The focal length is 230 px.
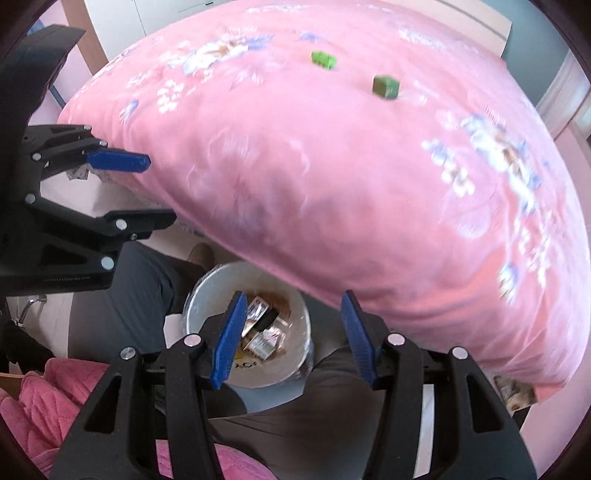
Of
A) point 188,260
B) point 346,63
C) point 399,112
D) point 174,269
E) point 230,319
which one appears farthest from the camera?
point 188,260

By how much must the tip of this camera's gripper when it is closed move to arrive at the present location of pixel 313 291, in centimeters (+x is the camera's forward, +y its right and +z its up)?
(17.7, 2.7, -3.1)

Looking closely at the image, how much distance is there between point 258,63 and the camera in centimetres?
28.8

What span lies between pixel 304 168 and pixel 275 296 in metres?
0.503

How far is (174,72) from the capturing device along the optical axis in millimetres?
306

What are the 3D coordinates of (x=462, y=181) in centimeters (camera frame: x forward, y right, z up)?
(20.2, 19.7, 7.0)

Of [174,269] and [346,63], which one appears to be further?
[174,269]

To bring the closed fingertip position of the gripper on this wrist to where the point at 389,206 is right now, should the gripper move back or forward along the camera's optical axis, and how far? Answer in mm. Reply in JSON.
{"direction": "forward", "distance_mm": 70}

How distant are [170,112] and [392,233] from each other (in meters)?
0.335

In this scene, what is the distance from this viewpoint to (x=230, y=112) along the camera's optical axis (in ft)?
0.776

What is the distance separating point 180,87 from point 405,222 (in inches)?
15.37

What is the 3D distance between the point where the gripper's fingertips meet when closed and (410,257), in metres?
0.133

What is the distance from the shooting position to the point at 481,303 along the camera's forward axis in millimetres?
177

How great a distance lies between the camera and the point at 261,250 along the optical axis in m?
0.299

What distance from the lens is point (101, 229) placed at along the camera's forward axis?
8.5cm

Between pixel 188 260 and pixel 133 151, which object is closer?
pixel 133 151

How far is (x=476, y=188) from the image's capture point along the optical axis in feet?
0.662

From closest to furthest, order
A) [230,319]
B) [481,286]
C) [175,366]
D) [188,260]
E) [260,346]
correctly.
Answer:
[175,366] → [230,319] → [481,286] → [260,346] → [188,260]

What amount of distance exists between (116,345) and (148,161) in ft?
0.879

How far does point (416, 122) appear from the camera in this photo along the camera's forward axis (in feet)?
0.778

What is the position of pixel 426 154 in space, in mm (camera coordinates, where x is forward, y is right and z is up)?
(212, 151, 99)

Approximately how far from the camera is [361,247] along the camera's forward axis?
21.3cm

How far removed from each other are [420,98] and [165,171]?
400 millimetres

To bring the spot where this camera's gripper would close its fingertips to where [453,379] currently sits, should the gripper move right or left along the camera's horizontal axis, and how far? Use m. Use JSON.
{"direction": "right", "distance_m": 0.053}

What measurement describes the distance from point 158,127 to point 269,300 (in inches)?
21.33

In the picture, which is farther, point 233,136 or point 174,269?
point 174,269

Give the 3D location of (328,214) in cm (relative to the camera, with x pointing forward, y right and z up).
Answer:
(21.4, 3.4, 2.7)
